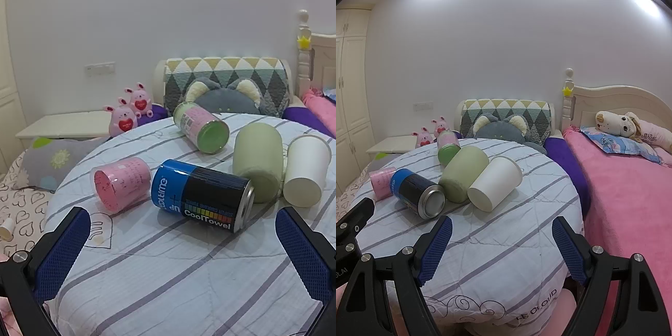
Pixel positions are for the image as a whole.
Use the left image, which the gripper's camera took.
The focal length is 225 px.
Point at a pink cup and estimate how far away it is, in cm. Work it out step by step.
Pixel: (121, 182)
Endpoints: (112, 162), (134, 202)
Apparent size = sqrt((134 - 112)**2 + (202 - 162)**2) = 46 px
True size ~ 5.8 cm
Depth = focal length * true size / apparent size = 225 * 5.8 / 46 = 28.4 cm
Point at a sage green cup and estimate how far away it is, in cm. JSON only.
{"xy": [257, 162], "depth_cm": 26.2}
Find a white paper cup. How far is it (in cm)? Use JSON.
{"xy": [306, 173], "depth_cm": 23.6}
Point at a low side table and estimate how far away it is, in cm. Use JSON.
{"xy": [66, 124], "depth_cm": 135.1}
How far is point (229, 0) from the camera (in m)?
1.044
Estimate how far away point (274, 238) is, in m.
0.220
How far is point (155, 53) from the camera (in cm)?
126.5
